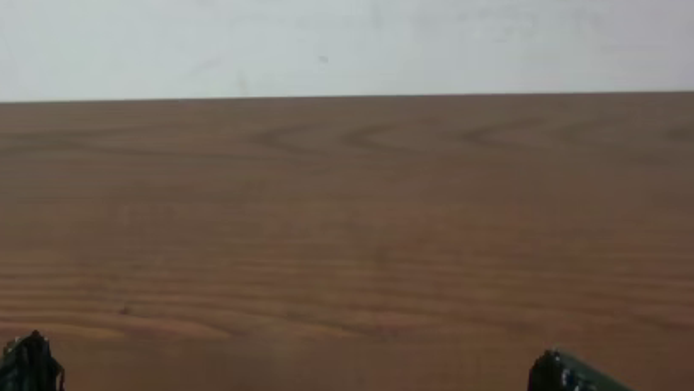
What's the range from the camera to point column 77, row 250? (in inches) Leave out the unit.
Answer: 14.7
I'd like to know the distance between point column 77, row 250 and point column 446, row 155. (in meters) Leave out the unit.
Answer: 0.319
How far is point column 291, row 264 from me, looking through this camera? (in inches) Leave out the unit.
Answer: 14.7
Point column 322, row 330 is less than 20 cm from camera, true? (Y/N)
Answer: N.
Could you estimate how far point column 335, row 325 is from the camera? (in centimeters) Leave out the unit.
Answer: 33.0
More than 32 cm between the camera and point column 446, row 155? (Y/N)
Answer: Y.
